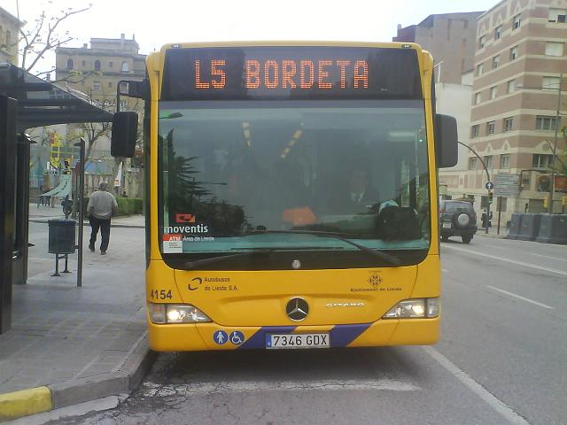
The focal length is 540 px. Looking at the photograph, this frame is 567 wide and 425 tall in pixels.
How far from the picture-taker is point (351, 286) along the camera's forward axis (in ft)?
15.1

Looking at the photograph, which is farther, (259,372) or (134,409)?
(259,372)

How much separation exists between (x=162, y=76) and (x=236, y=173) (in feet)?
3.49

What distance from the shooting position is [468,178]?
60156 mm

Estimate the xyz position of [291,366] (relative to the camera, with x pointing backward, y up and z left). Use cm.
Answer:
(-527, -151, -8)

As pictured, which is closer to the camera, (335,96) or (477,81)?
(335,96)

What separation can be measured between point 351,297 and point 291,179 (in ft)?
3.76

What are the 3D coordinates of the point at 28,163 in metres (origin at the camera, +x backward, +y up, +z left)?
(-8.35, 0.76, 3.96)

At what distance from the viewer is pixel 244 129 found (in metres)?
4.64

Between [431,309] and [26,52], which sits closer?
[431,309]

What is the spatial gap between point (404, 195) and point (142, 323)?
3493mm

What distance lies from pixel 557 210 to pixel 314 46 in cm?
5248

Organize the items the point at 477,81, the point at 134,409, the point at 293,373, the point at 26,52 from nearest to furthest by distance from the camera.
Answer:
the point at 134,409
the point at 293,373
the point at 26,52
the point at 477,81

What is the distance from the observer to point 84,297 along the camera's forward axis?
25.4ft

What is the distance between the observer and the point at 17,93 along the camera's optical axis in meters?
6.39

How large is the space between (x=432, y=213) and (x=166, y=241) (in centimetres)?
233

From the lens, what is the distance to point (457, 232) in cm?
2284

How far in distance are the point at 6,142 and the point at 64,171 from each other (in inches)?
713

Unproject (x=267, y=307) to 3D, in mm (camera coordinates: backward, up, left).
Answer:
(-4566, -809, 139)

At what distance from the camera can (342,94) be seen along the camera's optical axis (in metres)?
4.76

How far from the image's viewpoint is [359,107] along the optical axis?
475 centimetres

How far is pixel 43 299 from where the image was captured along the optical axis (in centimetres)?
753

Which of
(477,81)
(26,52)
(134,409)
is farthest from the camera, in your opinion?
(477,81)
